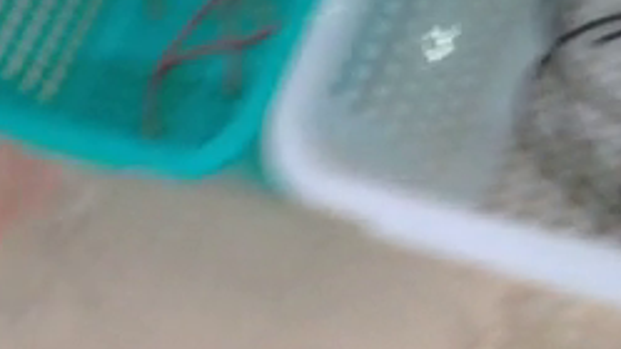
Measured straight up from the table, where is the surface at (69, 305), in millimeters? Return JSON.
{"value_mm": 0}

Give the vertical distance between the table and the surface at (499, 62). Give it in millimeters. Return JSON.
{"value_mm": 16}

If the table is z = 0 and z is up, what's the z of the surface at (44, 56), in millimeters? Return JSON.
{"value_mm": 31}

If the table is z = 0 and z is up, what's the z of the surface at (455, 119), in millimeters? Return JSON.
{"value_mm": 26}

